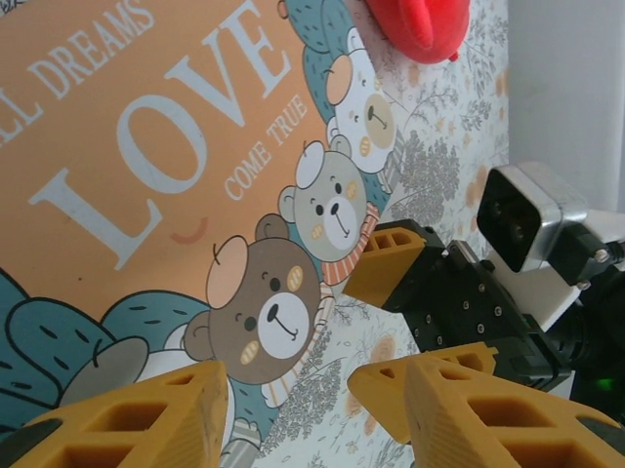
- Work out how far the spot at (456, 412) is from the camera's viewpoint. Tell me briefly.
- Looking through the camera, the spot at (456, 412) is about 0.065m away.
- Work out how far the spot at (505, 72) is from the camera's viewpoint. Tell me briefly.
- Looking through the camera, the spot at (505, 72) is about 0.534m away.
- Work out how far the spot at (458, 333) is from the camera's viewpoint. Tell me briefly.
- Looking through the camera, the spot at (458, 333) is about 0.218m away.
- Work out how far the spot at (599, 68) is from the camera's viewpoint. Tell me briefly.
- Looking through the camera, the spot at (599, 68) is about 0.574m away.
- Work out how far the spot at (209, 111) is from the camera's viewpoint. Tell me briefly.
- Looking through the camera, the spot at (209, 111) is about 0.105m away.
